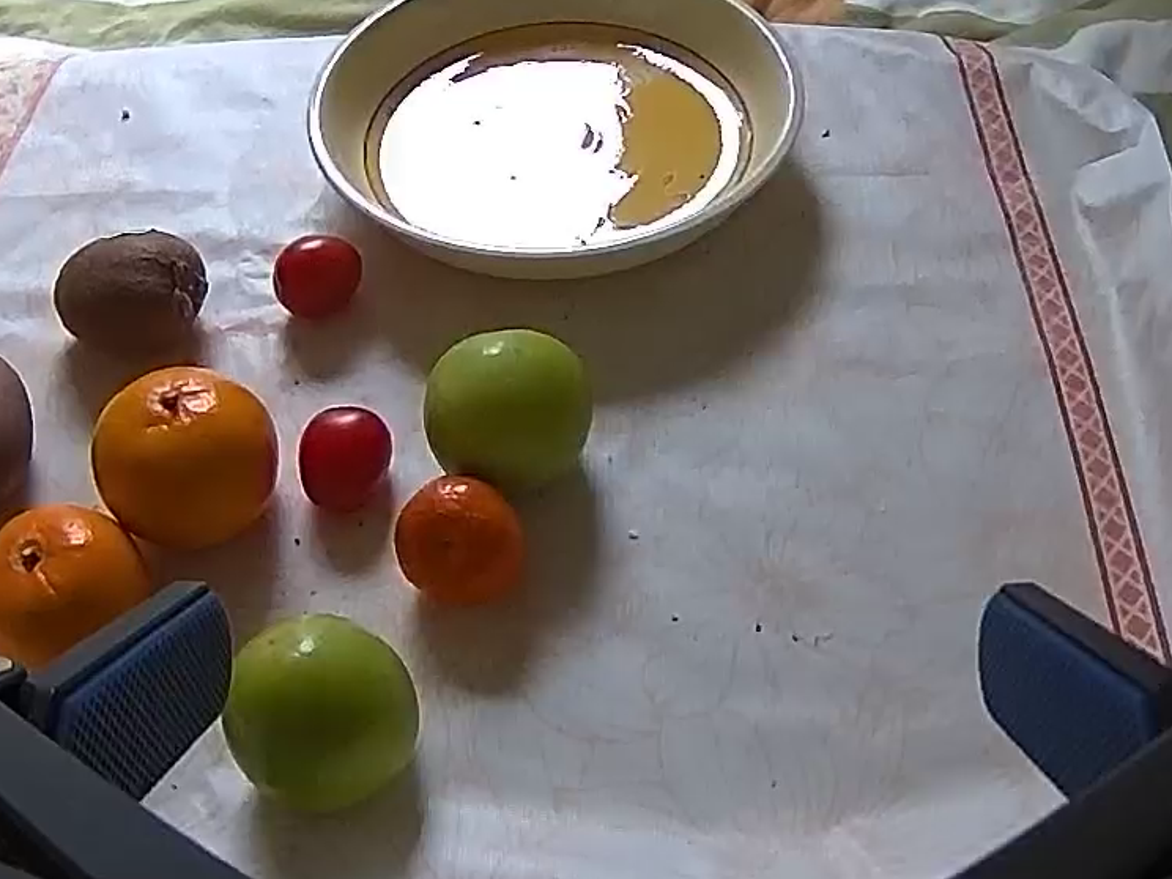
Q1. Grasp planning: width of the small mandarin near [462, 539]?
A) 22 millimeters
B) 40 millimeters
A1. B)

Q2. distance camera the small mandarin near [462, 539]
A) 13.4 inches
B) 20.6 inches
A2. A)

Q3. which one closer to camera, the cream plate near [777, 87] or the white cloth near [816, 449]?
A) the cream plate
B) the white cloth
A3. B)

